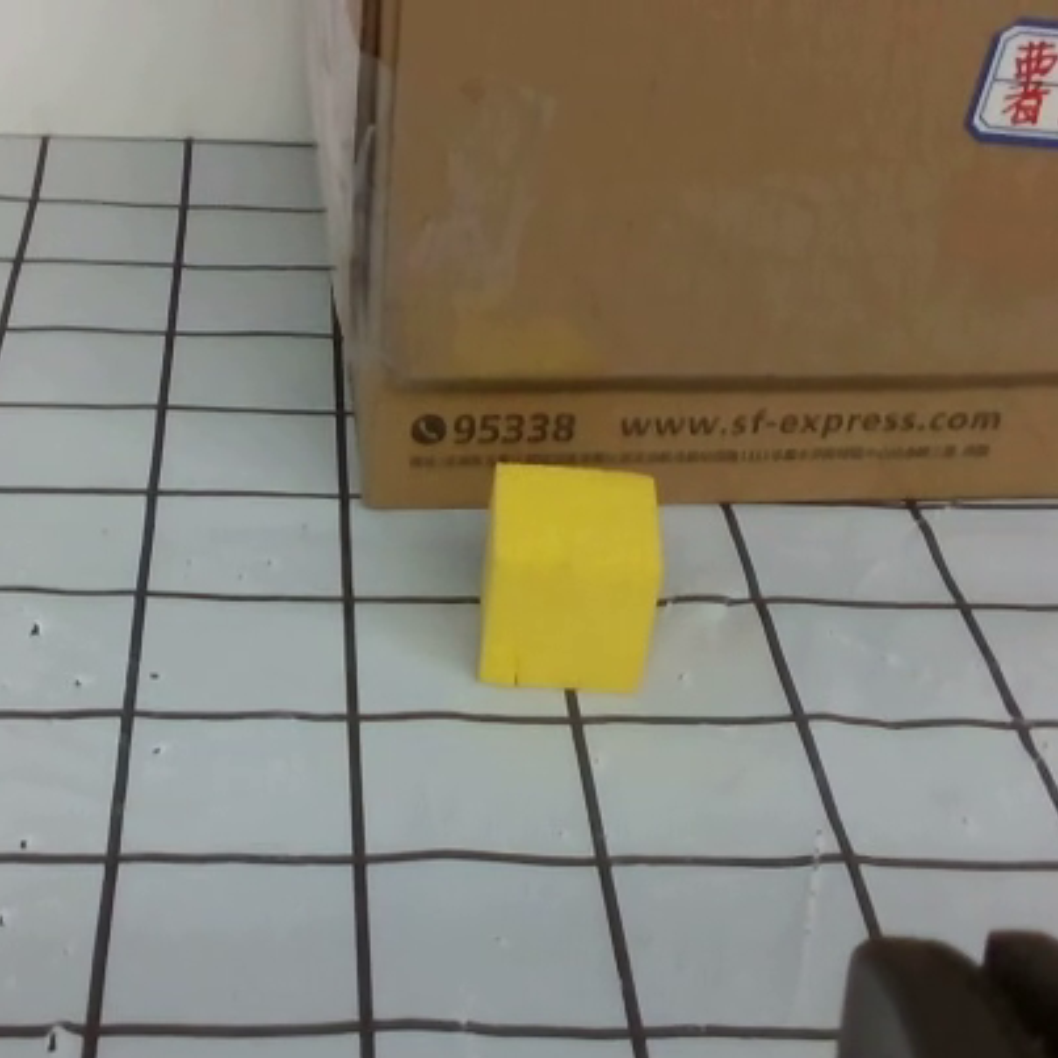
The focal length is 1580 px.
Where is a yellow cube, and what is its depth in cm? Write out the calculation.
Position in the image: (571, 576)
Opposite edges: (565, 688), (579, 468)
Span in pixels = √((579 - 565)² + (688 - 468)²) = 220 px
Real span ≈ 5.0 cm
Distance from the camera = focal length × real span / span in pixels = 1580 × 5.0 / 220 = 35.9 cm
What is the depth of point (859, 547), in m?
0.40
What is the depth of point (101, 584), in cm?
37.9
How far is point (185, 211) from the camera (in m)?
0.52
